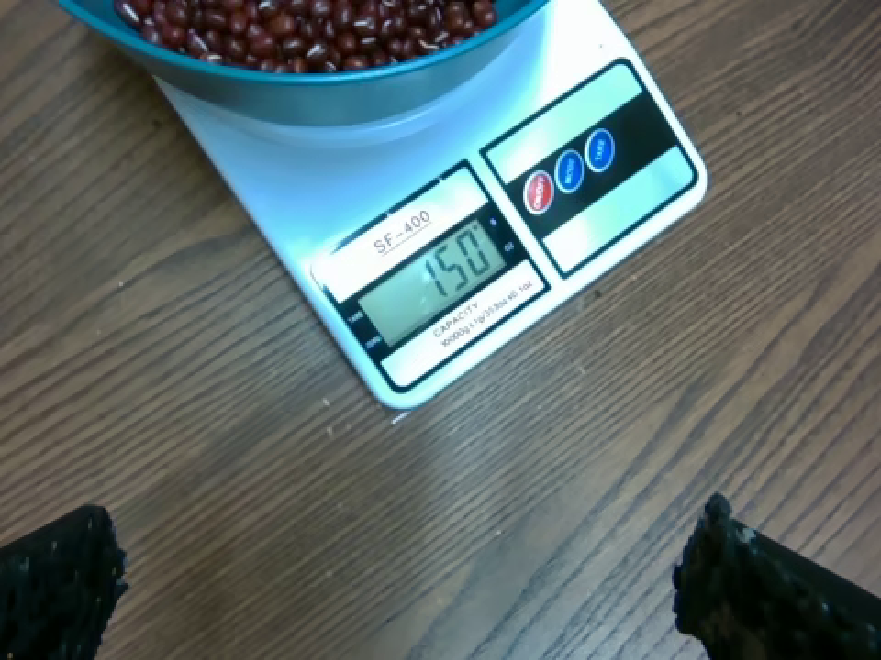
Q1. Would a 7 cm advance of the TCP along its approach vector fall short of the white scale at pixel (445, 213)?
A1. Yes

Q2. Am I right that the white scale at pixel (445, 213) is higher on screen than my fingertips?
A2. Yes.

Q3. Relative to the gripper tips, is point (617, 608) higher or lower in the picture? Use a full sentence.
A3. In the picture, point (617, 608) appears lower than the gripper tips.

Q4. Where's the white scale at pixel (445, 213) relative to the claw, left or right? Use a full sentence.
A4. To reach the white scale at pixel (445, 213), the hand has to go right.

